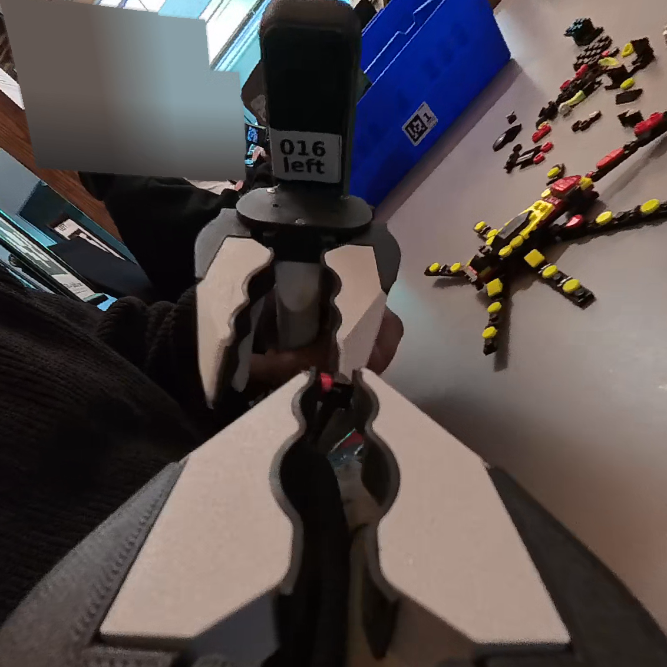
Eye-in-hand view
| camera-to-partly built model @ (528, 241) distance | 12 inches. |
| the spot at pixel (613, 366) distance from lens | 8 inches. |
| the blue bin @ (427, 57) observed depth | 25 inches. |
| larger camera distance the spot at pixel (283, 167) or the spot at pixel (180, 516) | The spot at pixel (283, 167). |
